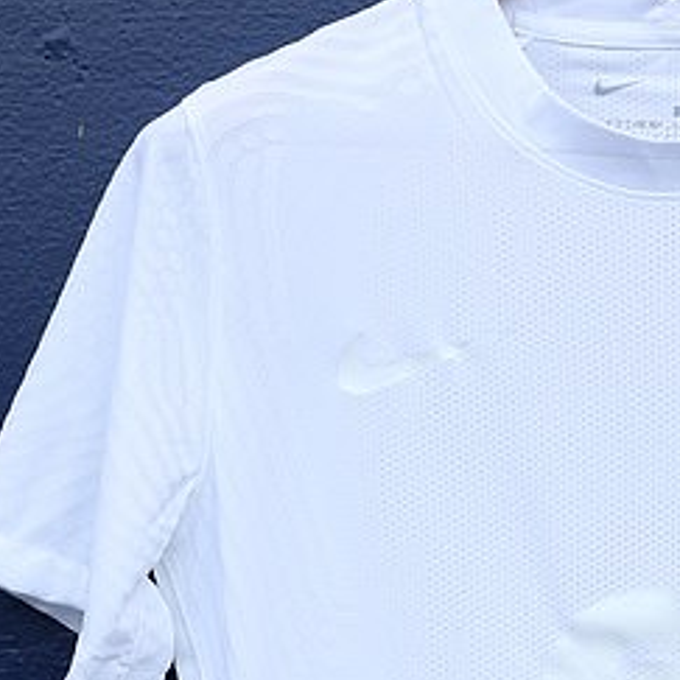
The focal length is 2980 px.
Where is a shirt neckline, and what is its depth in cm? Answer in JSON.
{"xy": [650, 23], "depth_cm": 150.6}
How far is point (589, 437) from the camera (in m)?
1.43
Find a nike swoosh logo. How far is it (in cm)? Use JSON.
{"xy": [387, 365], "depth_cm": 143.2}
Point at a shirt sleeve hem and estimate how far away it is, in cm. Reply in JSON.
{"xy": [71, 611], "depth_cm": 149.0}
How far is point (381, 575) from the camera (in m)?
1.43
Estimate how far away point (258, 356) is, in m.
1.44
